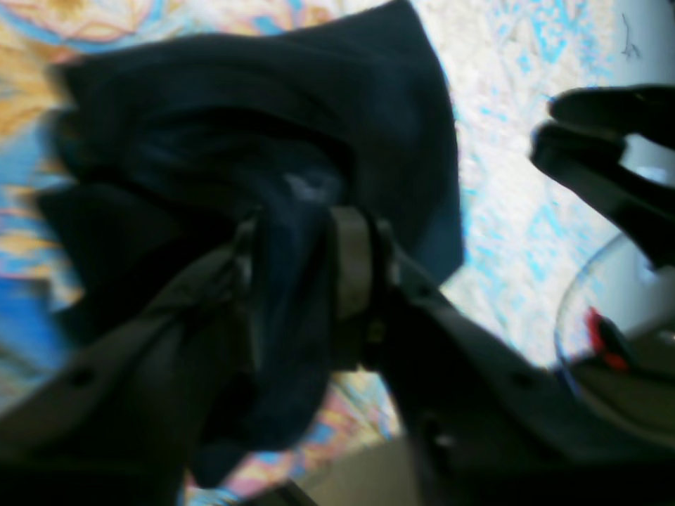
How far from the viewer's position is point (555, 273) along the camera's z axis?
514mm

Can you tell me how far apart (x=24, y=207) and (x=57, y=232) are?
0.023 m

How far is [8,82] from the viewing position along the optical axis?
155 mm

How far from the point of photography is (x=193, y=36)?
16.4 cm

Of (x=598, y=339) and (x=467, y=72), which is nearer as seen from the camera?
(x=467, y=72)

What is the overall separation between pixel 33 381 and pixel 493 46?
0.461 m

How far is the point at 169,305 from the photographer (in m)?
0.079

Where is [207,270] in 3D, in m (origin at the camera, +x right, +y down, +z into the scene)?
(-0.032, 0.004, 0.091)

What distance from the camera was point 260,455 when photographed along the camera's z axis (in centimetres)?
23.9

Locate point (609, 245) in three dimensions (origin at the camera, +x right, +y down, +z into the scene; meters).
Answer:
(0.424, -0.011, 0.624)

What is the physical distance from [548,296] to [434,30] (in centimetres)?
35.4

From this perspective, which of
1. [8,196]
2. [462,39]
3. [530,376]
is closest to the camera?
[530,376]

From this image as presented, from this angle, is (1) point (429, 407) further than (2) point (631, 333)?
No

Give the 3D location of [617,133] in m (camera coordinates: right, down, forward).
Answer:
(0.146, -0.063, 0.210)

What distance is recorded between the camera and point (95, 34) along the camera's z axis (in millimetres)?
176

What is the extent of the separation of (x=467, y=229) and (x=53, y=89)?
0.344 meters

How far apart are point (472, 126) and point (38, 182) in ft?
1.167

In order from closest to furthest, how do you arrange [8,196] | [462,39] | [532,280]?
1. [8,196]
2. [462,39]
3. [532,280]

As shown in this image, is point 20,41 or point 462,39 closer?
point 20,41

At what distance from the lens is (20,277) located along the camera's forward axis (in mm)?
159

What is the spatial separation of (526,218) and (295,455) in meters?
0.365

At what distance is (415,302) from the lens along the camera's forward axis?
8.1 cm

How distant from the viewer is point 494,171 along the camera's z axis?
1.347 feet
